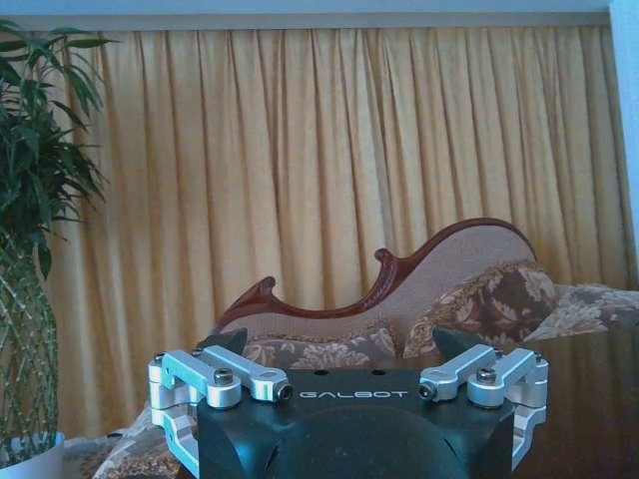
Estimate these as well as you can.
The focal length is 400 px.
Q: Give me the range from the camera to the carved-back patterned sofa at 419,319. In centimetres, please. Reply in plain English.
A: 167 cm from the camera.
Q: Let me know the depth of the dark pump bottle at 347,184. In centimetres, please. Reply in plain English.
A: I don't see the dark pump bottle anywhere in the frame.
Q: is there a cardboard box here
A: nope
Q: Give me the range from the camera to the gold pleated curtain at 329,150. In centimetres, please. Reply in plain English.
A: The camera is 240 cm from the gold pleated curtain at 329,150.
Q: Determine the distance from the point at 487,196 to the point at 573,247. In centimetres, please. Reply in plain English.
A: Close to 73 cm.
